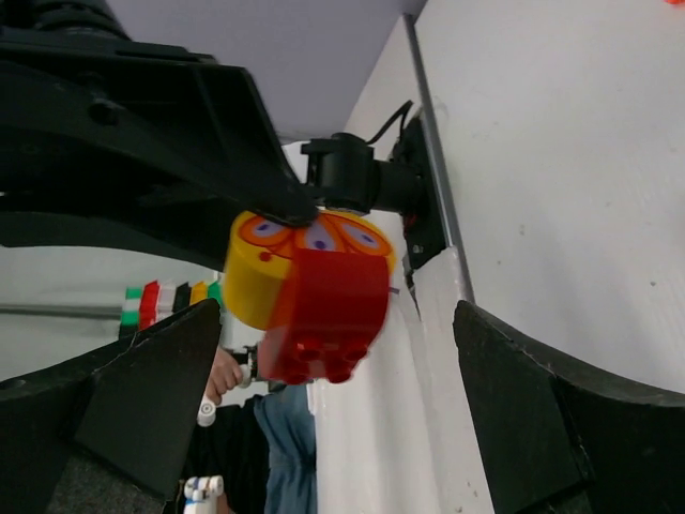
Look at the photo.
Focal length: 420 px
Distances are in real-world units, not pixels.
the spot at pixel (x=37, y=380) to the spot at pixel (x=353, y=27) straight line	703 millimetres
the spot at pixel (x=197, y=70) depth	166 millimetres
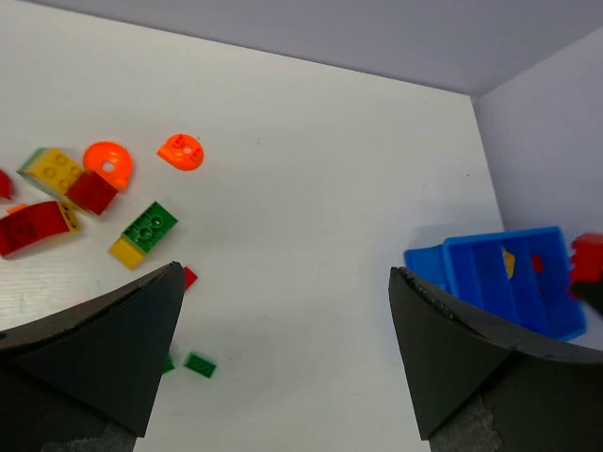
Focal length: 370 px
the spot at pixel (x=236, y=104) to the spot at pixel (x=550, y=353) straight line	492 millimetres
the spot at pixel (x=562, y=264) depth	682 millimetres
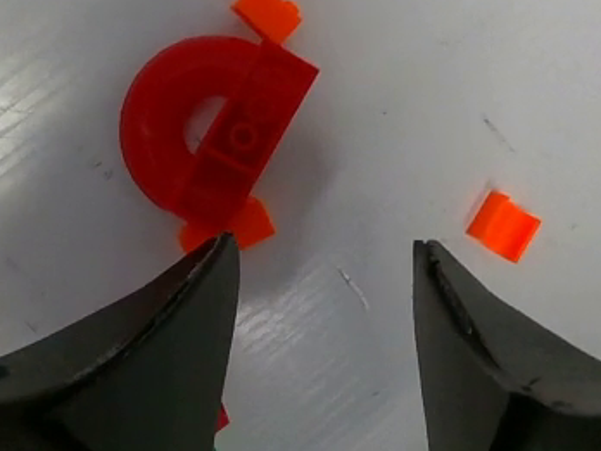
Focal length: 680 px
the spot at pixel (x=570, y=99) to the spot at pixel (x=128, y=446) straight line	176 millimetres
the spot at pixel (x=166, y=230) depth	182 millimetres
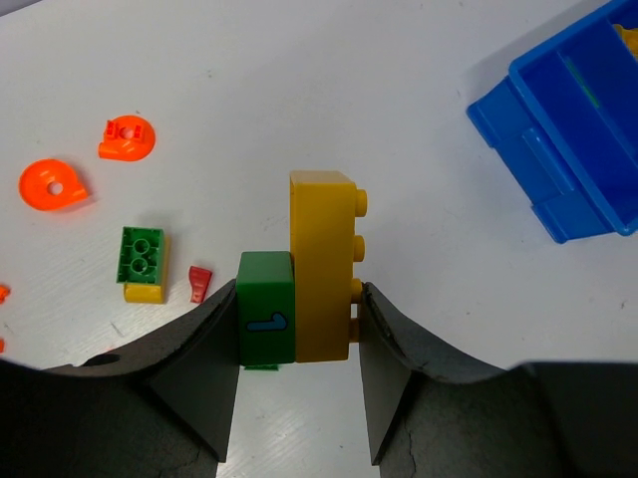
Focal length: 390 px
the spot at pixel (x=70, y=262) to the spot at pixel (x=414, y=435) straight line	374 millimetres
the spot at pixel (x=273, y=22) depth	422 millimetres
